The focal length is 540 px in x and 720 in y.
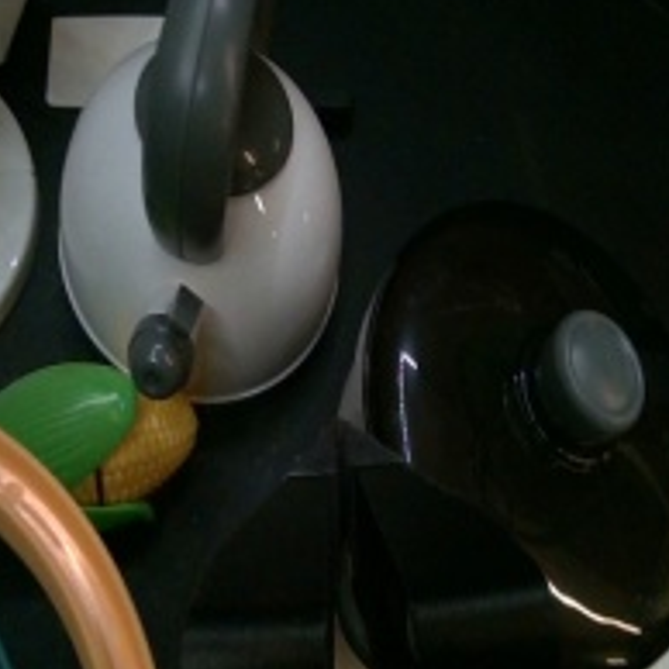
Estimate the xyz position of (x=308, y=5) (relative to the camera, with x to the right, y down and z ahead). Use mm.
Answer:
(-15, -145, 321)

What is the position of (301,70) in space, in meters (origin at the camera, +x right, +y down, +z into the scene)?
(-0.018, -0.109, 0.301)

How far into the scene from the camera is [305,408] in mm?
233

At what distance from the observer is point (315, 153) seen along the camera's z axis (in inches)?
8.20

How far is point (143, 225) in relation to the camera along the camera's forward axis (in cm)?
17.8

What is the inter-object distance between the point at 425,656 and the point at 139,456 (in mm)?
133

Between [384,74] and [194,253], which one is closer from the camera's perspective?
[194,253]

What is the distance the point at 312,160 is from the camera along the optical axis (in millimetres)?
205

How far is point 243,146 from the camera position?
0.181 metres

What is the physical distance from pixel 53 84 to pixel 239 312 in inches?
5.52

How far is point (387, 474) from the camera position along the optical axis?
0.364 ft

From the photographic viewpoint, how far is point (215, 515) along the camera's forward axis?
0.207m

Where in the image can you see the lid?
(560, 443)

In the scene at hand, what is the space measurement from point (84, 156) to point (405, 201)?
16.1 centimetres

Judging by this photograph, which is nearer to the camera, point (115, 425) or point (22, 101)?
point (115, 425)

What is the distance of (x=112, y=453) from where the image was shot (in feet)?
0.566

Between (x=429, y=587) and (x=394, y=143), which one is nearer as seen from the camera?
(x=429, y=587)

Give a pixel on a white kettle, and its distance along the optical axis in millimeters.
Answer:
[198,218], 157 millimeters

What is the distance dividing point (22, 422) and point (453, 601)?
14.6 centimetres

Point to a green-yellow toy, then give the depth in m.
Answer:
[94,436], 0.169 m
